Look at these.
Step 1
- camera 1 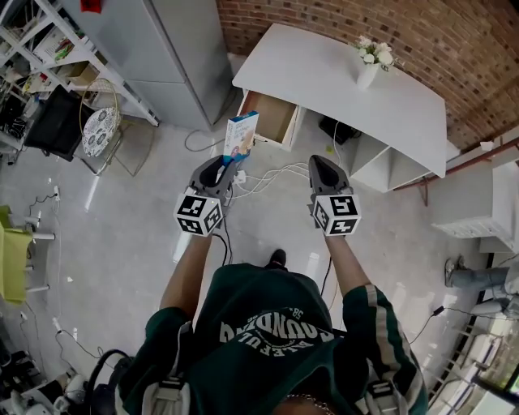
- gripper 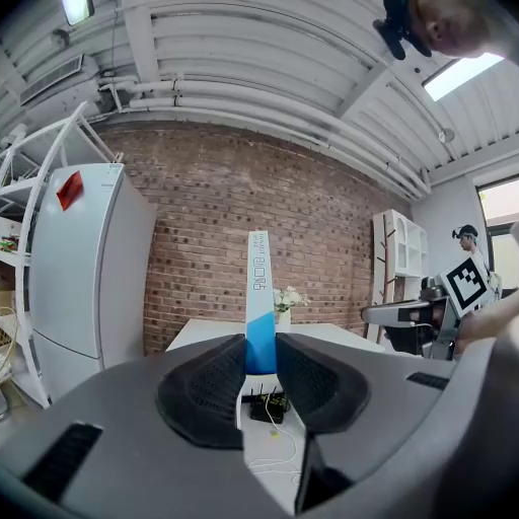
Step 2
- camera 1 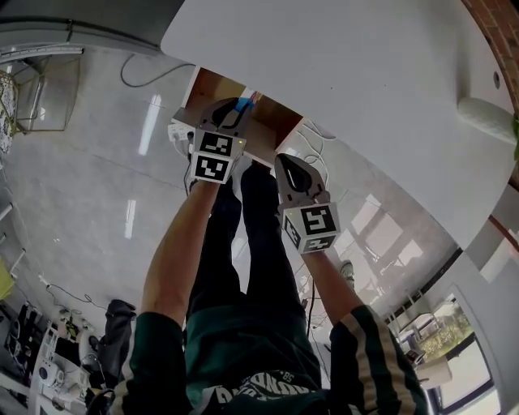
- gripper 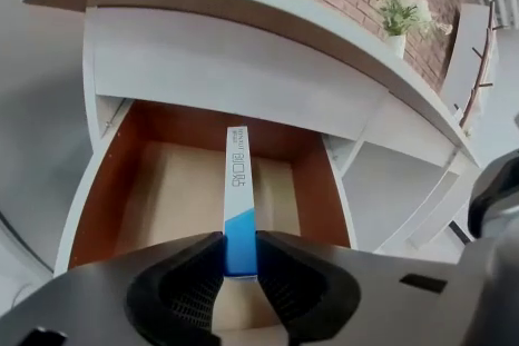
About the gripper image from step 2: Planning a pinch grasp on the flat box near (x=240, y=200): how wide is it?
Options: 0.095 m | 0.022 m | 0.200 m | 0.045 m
0.022 m
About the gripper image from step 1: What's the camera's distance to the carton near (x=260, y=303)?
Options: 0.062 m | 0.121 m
0.121 m
